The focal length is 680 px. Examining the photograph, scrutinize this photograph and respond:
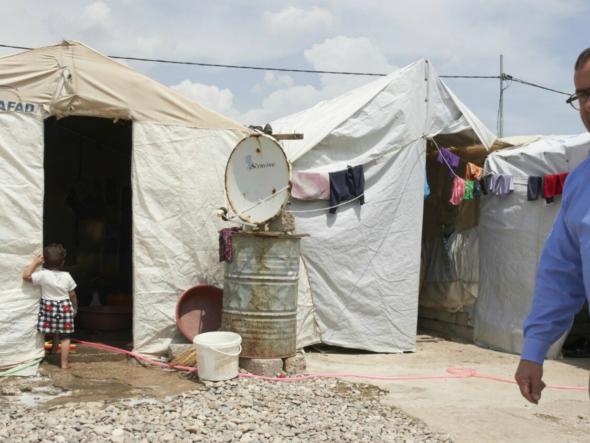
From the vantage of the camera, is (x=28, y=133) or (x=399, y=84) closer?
(x=28, y=133)

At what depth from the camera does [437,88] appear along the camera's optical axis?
7.34m

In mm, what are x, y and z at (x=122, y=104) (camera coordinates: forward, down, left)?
(6039, -1027, 1515)

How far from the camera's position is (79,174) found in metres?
9.27

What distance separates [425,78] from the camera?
23.6 feet

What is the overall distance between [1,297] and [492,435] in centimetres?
384

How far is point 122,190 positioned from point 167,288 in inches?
140

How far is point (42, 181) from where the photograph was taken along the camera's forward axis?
5.63 meters

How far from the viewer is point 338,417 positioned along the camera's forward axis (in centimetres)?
440

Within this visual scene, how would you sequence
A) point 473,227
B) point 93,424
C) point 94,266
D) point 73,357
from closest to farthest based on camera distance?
point 93,424, point 73,357, point 473,227, point 94,266

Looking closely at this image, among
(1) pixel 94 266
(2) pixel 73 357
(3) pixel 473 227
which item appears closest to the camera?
(2) pixel 73 357

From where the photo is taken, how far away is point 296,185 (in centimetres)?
661

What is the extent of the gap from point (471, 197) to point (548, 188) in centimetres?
95

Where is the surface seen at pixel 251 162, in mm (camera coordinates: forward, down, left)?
(5963, -516, 374)

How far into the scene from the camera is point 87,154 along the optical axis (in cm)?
927

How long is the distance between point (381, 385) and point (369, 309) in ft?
5.13

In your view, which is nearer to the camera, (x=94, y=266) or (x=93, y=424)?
(x=93, y=424)

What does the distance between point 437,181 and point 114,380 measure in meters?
4.94

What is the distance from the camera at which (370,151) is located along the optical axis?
22.9 feet

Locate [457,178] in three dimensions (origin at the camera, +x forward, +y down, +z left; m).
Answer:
(7.41, -0.47, -1.79)

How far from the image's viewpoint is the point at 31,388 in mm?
5014

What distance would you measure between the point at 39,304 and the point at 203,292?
57.1 inches

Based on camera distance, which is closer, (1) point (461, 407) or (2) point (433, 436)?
(2) point (433, 436)
